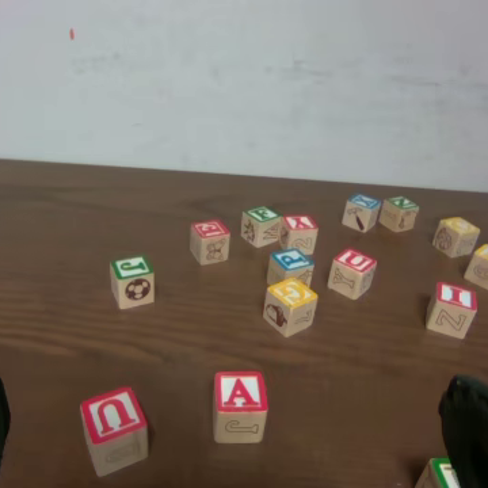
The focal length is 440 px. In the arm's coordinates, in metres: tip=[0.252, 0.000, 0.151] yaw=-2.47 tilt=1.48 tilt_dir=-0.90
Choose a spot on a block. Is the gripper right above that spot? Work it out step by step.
Block: at (114, 419)
Spot straight below the gripper: below the image
Error right in the image ≈ -0.048 m
Error up in the image ≈ 0.093 m
Image right, in the arm's axes = (cos(yaw), sin(yaw)) = (cos(-2.47), sin(-2.47)) = (-0.783, -0.622)
Image up, in the arm's axes = (-sin(yaw), cos(yaw)) = (0.622, -0.783)
Move = error right × image right + error up × image up = -0.048 × (-0.783, -0.622) + 0.093 × (0.622, -0.783) = (0.095, -0.043) m
New position = tip + move = (0.252, 0.000) + (0.095, -0.043) = (0.347, -0.043) m
Distance to move = √(0.095² + (-0.043)²) = 0.104 m
Lined up (within 0.02 m)? 0.104 ≥ 0.02, so no
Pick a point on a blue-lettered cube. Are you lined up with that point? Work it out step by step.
Blue-lettered cube: at (292, 265)
Spot straight below the gripper: below the image
Error right in the image ≈ 0.071 m
Error up in the image ≈ 0.253 m
Image right, in the arm's axes = (cos(yaw), sin(yaw)) = (cos(-2.47), sin(-2.47)) = (-0.783, -0.622)
Image up, in the arm's axes = (-sin(yaw), cos(yaw)) = (0.622, -0.783)
Move = error right × image right + error up × image up = 0.071 × (-0.783, -0.622) + 0.253 × (0.622, -0.783) = (0.102, -0.242) m
New position = tip + move = (0.252, 0.000) + (0.102, -0.242) = (0.354, -0.242) m
Distance to move = √(0.102² + (-0.242)²) = 0.263 m
Lined up (within 0.02 m)? 0.263 ≥ 0.02, so no
